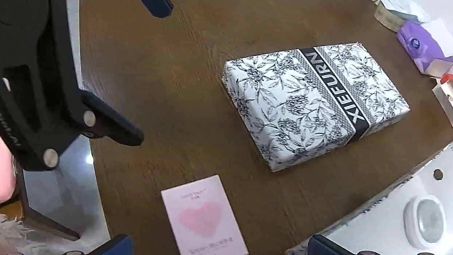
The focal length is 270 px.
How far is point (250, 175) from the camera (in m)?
0.32
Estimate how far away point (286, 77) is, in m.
0.35
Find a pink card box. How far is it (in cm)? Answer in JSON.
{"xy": [204, 224], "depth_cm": 27.8}
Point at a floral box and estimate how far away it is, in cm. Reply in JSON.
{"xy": [388, 218], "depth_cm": 31.5}
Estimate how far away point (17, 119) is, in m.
0.07
